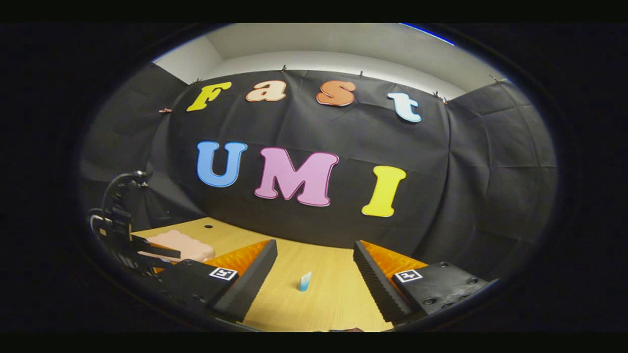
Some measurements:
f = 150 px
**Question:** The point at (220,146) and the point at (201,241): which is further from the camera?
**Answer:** the point at (220,146)

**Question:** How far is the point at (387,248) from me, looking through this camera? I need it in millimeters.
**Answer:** around 686 mm

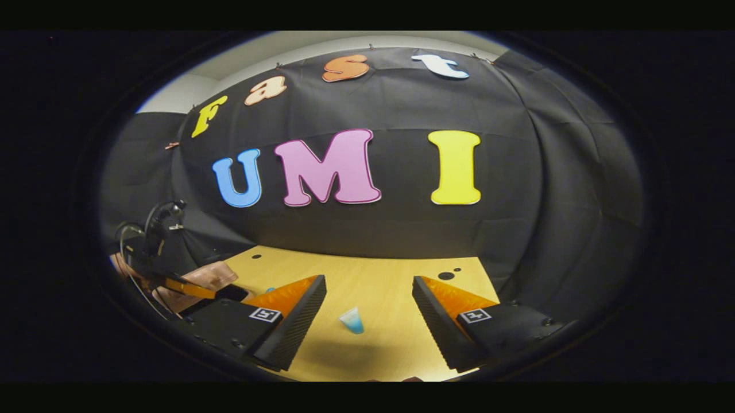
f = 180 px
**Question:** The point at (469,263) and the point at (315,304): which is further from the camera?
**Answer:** the point at (469,263)

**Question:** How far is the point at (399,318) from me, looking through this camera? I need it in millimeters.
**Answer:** around 364 mm

